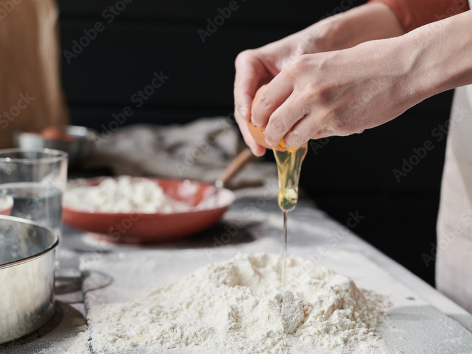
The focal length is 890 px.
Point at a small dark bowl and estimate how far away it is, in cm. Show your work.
Location: (69, 146)
Endpoints: (12, 138), (95, 146)
Apparent size = sqrt((95 - 12)**2 + (146 - 138)**2) = 83 px
Real size ~ 13.5 cm
Depth = focal length * real size / apparent size = 890 * 13.5 / 83 = 144.8 cm
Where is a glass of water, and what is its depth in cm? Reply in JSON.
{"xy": [28, 184], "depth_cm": 95.2}
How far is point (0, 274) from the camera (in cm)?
74.8
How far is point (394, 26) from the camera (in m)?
1.042
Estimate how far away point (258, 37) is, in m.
1.982
